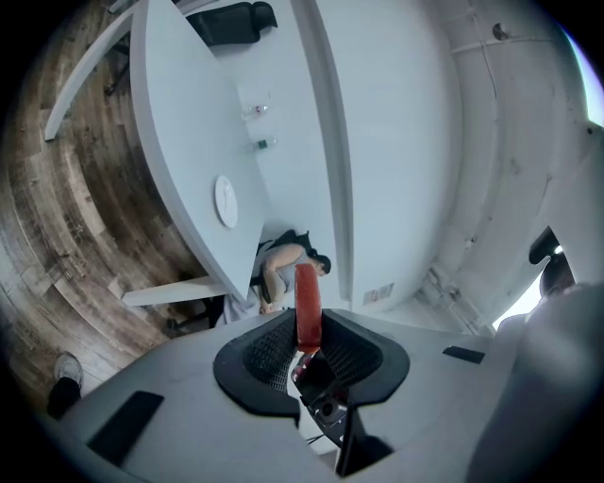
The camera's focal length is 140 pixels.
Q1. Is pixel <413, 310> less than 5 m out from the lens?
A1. yes

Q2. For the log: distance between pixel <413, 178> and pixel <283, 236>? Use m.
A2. approximately 1.4 m

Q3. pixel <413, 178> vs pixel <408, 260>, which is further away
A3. pixel <408, 260>

